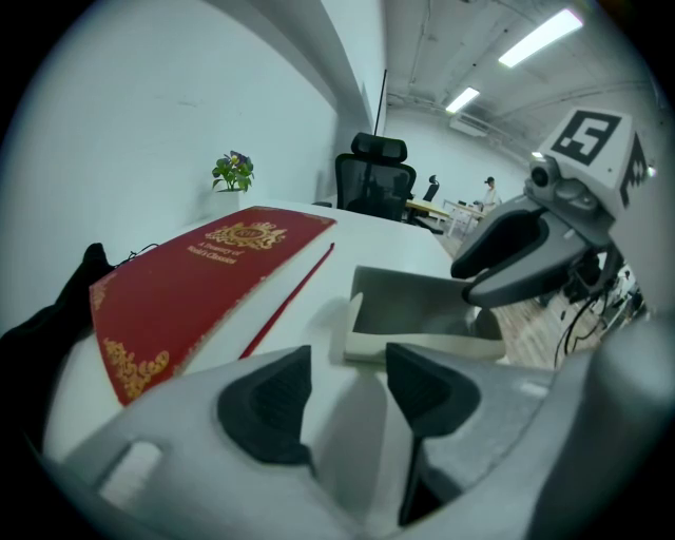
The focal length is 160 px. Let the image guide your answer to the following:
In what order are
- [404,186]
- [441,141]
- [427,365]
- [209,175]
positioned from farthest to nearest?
[441,141] → [404,186] → [209,175] → [427,365]

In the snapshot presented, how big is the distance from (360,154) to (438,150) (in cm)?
376.2

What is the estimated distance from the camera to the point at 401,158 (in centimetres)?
80.4

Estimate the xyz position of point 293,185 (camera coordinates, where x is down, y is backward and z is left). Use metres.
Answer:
(-0.403, -0.687, 0.224)

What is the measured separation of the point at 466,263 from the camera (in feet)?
0.42

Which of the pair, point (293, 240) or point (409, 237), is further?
point (409, 237)

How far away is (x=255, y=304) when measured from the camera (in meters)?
0.10

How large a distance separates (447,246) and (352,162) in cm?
260.6

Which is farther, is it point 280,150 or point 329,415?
point 280,150

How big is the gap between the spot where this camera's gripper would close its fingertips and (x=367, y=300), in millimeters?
38

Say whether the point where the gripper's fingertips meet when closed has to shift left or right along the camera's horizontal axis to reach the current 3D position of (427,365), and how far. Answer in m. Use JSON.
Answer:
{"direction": "right", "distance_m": 0.029}

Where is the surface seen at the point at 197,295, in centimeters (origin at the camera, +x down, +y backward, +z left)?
(1.6, -7.8, 8.8)

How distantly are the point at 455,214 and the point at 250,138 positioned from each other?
13.974 ft

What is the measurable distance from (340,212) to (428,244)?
0.876 ft

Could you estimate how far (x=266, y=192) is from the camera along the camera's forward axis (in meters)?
0.53

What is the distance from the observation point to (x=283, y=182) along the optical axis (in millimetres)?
602

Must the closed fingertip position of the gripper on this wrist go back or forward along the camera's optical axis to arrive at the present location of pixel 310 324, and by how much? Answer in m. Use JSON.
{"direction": "forward", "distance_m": 0.026}

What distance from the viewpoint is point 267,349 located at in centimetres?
10.7

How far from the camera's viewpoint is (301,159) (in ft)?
2.19

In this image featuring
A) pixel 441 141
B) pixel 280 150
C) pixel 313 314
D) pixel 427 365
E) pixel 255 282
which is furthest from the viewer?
pixel 441 141

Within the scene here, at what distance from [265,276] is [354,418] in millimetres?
110

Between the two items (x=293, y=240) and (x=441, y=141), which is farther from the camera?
(x=441, y=141)

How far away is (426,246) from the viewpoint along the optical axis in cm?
33.9

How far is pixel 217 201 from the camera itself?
0.30 metres

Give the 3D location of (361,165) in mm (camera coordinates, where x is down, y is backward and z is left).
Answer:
(-627, -847, -120)

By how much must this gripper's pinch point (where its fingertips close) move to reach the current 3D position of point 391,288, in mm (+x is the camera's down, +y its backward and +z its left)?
(-38, -16, -33)

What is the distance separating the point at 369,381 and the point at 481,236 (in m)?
0.16
